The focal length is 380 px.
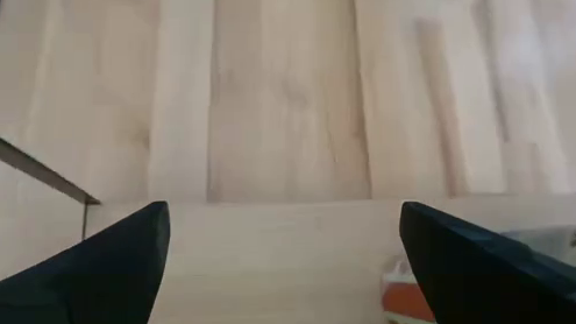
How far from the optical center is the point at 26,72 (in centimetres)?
27.8

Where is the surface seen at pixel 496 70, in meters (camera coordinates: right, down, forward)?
(0.210, -0.093, 0.398)

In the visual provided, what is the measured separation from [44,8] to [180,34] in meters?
0.114

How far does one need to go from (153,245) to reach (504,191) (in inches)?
14.01

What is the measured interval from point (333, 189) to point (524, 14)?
307 mm

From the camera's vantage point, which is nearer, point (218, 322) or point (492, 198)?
point (218, 322)

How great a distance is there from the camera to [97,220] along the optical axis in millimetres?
233

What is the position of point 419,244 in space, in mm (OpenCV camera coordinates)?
(34, 21, 102)

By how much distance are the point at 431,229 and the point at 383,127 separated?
0.856 ft

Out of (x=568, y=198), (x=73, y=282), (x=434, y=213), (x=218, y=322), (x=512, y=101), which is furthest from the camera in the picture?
(x=512, y=101)

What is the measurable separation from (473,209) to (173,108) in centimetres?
24.6

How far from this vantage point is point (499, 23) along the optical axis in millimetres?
416

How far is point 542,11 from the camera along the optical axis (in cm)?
43.7

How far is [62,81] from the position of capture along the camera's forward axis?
0.284 meters

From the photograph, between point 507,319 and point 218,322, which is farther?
point 218,322

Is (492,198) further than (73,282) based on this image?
Yes

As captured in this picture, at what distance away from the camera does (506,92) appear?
1.292ft

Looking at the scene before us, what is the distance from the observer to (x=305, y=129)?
0.327 metres

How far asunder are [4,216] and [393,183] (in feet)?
0.995

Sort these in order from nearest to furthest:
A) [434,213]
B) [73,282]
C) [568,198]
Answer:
[73,282]
[434,213]
[568,198]

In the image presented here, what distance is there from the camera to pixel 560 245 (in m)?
0.217

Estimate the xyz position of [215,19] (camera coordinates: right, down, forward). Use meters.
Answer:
(-0.065, -0.129, 0.332)

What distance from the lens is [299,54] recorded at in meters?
0.345
